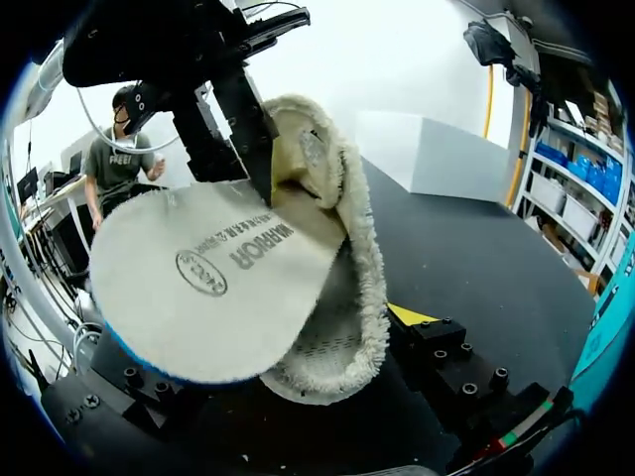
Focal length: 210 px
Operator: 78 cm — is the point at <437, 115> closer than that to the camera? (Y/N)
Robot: N.
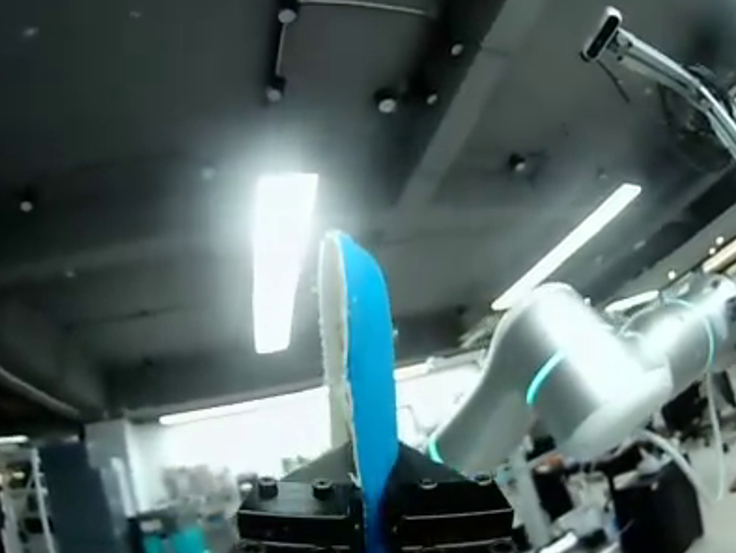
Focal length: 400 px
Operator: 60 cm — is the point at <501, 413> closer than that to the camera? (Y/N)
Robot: Y.
